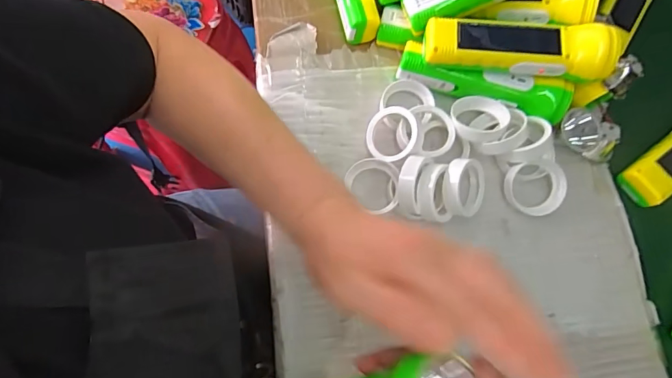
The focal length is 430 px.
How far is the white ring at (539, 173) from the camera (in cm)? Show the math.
Endpoints: (503, 188), (567, 188)
Real size ~ 6.0 cm
Size in pixels = 567 - 503 = 64 px
Depth = focal length * real size / size in pixels = 430 * 6.0 / 64 = 40.3 cm
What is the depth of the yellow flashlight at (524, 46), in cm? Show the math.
Endpoints: (423, 46), (624, 51)
Real size ~ 17.8 cm
Size in pixels = sqrt((624 - 423)**2 + (51 - 46)**2) = 201 px
Depth = focal length * real size / size in pixels = 430 * 17.8 / 201 = 38.1 cm
